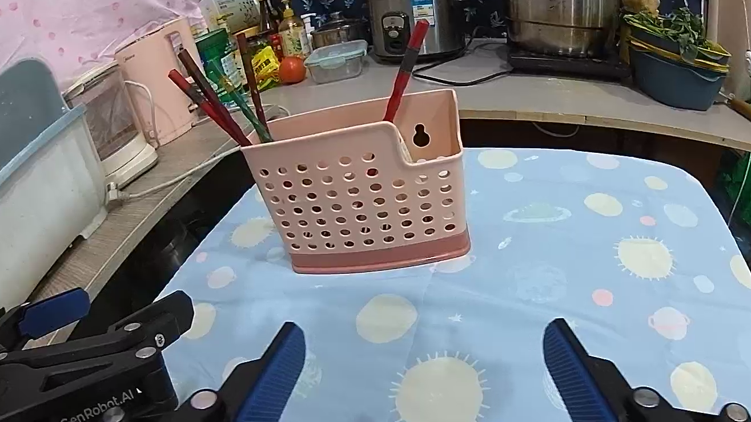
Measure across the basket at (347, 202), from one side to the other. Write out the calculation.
Real size ≈ 16.0 cm
Opposite edges: (345, 104), (372, 270)
Apparent size = √((372 - 345)² + (270 - 104)²) = 168 px
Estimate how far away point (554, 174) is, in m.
0.43
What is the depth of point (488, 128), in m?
0.57
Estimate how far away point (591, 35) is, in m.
0.60
